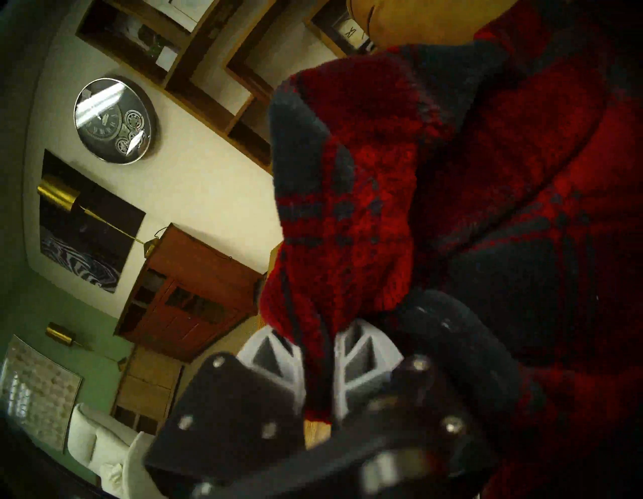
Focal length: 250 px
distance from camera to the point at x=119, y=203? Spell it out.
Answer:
One hundred seventy-four centimetres.
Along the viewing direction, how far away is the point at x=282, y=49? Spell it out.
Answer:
One hundred fourteen centimetres.
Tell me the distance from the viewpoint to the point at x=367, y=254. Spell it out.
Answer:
Ten centimetres.
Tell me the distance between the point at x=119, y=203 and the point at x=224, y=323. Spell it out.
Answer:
One hundred thirty-four centimetres.
